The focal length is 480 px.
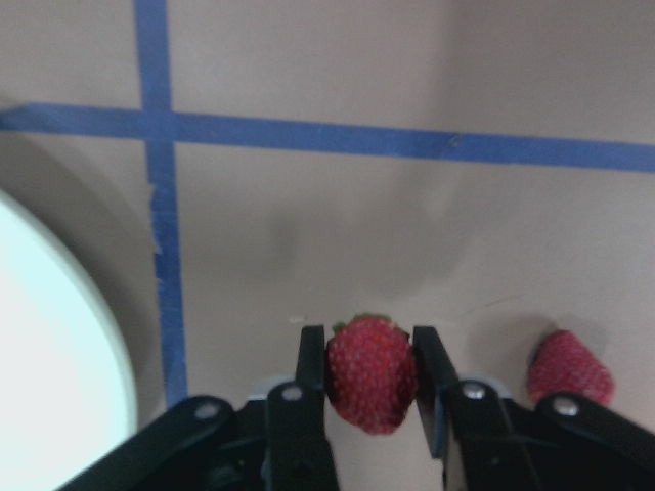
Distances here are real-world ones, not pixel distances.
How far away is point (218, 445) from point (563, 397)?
78 mm

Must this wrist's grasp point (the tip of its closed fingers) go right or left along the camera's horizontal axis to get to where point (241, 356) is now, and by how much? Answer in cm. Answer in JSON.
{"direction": "left", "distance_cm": 5.0}

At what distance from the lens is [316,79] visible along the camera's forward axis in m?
0.154

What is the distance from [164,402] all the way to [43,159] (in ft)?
0.353

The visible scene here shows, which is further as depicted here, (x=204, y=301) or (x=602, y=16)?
(x=204, y=301)

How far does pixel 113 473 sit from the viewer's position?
0.087 meters

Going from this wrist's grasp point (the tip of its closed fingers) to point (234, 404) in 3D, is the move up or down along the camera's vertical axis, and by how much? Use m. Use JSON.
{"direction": "down", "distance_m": 0.030}

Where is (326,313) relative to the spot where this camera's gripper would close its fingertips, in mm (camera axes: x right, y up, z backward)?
(-15, 11, -31)

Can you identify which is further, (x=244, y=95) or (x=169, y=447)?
(x=244, y=95)

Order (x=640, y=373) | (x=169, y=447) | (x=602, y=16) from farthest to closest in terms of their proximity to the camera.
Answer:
1. (x=640, y=373)
2. (x=602, y=16)
3. (x=169, y=447)

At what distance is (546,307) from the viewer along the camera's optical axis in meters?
0.195

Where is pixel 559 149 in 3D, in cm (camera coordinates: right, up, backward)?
(7.9, 3.3, -16.8)

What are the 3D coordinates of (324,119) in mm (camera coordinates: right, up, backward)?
(-4, 42, -160)

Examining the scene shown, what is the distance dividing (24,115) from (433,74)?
13.3 cm

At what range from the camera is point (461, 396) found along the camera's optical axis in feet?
0.364

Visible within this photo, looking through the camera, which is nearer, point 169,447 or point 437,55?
point 169,447

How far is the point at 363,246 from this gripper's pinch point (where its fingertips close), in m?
0.043

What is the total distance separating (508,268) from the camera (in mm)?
187

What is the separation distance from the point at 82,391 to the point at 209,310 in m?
0.059

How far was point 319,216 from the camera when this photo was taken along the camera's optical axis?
0.569ft

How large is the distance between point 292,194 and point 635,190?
126 millimetres

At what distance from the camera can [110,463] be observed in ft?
0.292

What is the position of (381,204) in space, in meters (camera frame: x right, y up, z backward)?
(0.016, 0.014, -0.173)

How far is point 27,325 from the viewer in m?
0.176

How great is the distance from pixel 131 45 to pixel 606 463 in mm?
164

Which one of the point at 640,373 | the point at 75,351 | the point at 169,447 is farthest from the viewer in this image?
the point at 640,373

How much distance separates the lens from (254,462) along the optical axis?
82 mm
